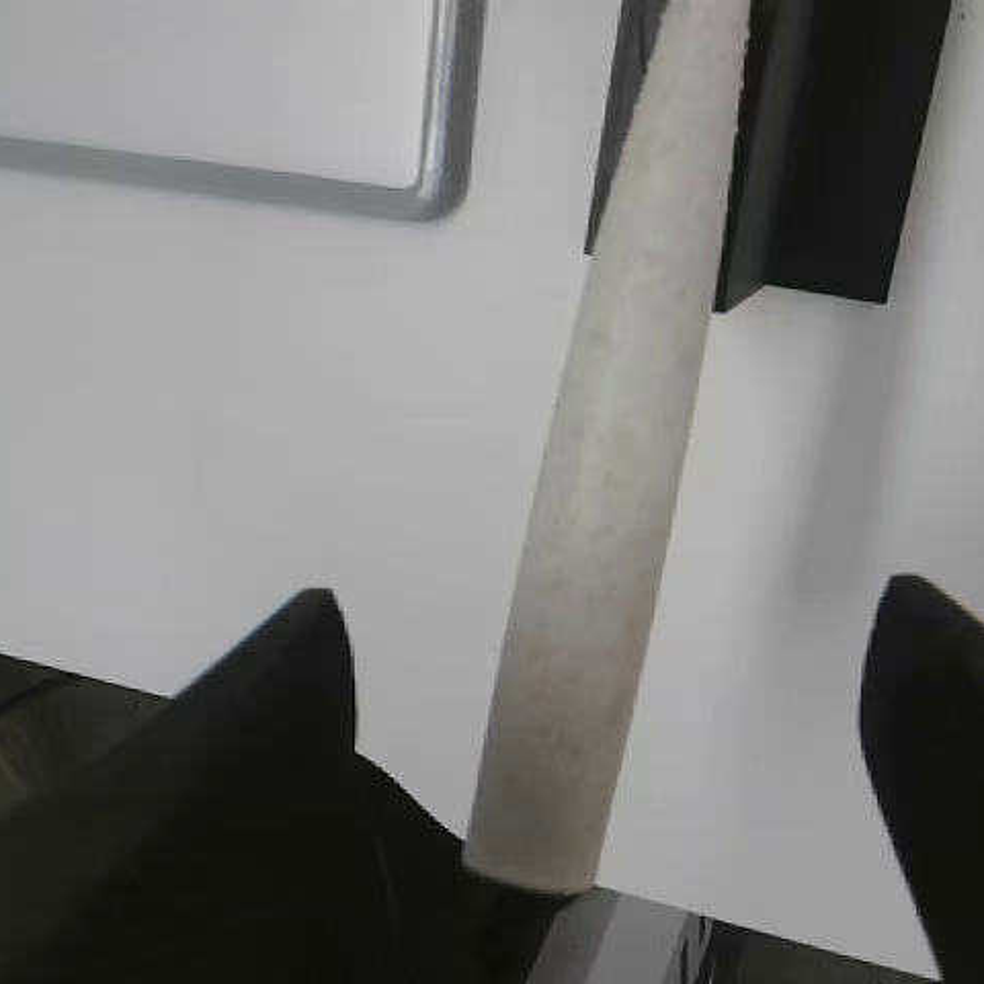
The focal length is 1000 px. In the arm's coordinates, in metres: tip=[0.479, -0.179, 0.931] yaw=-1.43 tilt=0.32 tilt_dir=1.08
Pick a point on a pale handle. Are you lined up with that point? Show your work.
Pale handle: at (605, 452)
Spot straight below the gripper: (629, 633)
Offset right in the image ~ -0.004 m
Offset up in the image ~ 0.024 m
Image right, in the arm's axes = (cos(yaw), sin(yaw)) = (cos(-1.43), sin(-1.43)) = (0.140, -0.990)
Image up, in the arm's axes = (-sin(yaw), cos(yaw)) = (0.990, 0.140)
Move = offset right * image right + offset up * image up = -0.004 * (0.140, -0.990) + 0.024 * (0.990, 0.140) = (0.023, 0.007) m
Goal = tip + move = (0.479, -0.179) + (0.023, 0.007) = (0.502, -0.172) m
Distance to move = sqrt(0.023**2 + 0.007**2) = 0.024 m
Lined up (within 0.02 m)? 0.024 >= 0.02, so no
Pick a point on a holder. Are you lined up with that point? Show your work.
Holder: at (831, 144)
Spot straight below the gripper: (629, 633)
Offset right in the image ~ 0.018 m
Offset up in the image ~ 0.068 m
Image right, in the arm's axes = (cos(yaw), sin(yaw)) = (cos(-1.43), sin(-1.43)) = (0.140, -0.990)
Image up, in the arm's axes = (-sin(yaw), cos(yaw)) = (0.990, 0.140)
Move = offset right * image right + offset up * image up = 0.018 * (0.140, -0.990) + 0.068 * (0.990, 0.140) = (0.070, -0.008) m
Goal = tip + move = (0.479, -0.179) + (0.070, -0.008) = (0.549, -0.187) m
Distance to move = sqrt(0.070**2 + (-0.008)**2) = 0.070 m
Lined up (within 0.02 m)? 0.070 >= 0.02, so no
